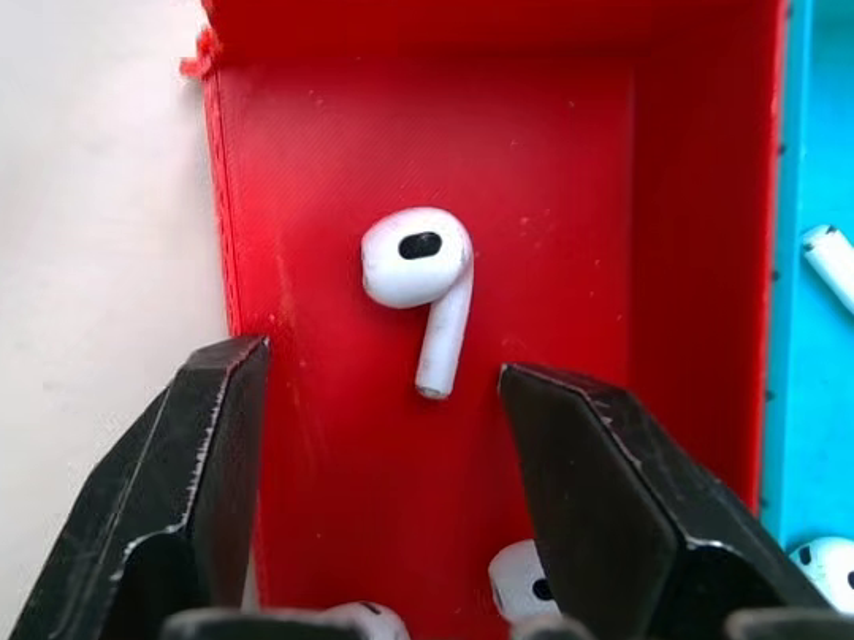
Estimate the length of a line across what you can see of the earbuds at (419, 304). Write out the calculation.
Physical size ≈ 1.4 cm
Edges: (381, 304), (469, 304)
Size in pixels = 469 - 381 = 88 px
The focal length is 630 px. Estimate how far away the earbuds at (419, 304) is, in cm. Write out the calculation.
Distance from the camera = focal length × physical size / size in pixels = 630 × 1.4 / 88 = 10.0 cm
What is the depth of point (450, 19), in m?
0.086
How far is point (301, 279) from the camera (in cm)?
10.6
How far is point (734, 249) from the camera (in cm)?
8.2
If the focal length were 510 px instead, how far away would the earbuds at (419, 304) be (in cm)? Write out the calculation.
Distance from the camera = focal length × physical size / size in pixels = 510 × 1.4 / 88 = 8.1 cm
